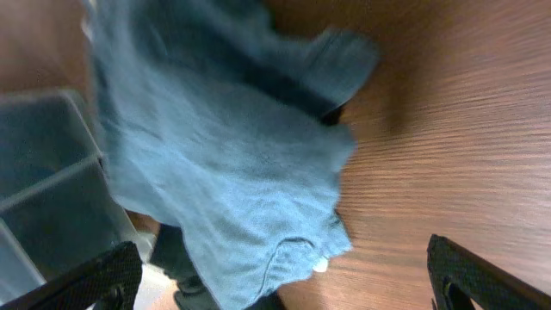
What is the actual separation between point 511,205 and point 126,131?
17.9 cm

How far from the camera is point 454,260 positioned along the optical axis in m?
0.07

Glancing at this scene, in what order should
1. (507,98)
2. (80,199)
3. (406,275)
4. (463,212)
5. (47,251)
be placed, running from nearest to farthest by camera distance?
1. (507,98)
2. (463,212)
3. (406,275)
4. (47,251)
5. (80,199)

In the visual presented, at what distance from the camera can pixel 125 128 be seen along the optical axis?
14.5cm

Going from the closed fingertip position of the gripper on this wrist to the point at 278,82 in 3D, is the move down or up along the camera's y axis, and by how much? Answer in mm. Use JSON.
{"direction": "up", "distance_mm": 68}

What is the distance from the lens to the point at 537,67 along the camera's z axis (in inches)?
3.58

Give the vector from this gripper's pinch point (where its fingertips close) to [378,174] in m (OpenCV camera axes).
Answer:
(0.052, -0.025, 0.043)

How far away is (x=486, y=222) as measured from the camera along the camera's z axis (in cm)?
11.9

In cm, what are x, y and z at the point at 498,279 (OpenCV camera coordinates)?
(5.2, 2.9, 6.4)

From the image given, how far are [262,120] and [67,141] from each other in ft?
0.79

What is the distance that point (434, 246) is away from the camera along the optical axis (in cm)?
8.5

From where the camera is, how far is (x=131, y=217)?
1.008 feet

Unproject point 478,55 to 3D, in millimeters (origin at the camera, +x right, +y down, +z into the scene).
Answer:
(73, -35, 98)

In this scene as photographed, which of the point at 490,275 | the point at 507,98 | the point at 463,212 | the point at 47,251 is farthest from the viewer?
the point at 47,251

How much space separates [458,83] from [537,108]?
2.5cm

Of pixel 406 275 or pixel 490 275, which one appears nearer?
pixel 490 275

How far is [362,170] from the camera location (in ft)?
0.46

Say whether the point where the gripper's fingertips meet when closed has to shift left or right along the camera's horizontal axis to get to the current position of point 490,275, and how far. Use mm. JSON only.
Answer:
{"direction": "right", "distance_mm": 52}

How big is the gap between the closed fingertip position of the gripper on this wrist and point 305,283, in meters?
0.13

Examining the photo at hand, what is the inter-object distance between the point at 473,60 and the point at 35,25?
0.36 m

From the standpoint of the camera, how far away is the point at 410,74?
4.40 inches

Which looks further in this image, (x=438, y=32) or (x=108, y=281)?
(x=438, y=32)

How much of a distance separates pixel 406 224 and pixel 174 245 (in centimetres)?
14.5

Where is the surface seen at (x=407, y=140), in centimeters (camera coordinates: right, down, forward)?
(5.9, -0.6, 12.3)

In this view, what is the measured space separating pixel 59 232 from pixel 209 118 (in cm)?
22.4

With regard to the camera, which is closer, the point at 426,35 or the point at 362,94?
the point at 426,35

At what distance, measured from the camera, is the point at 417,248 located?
0.14 m
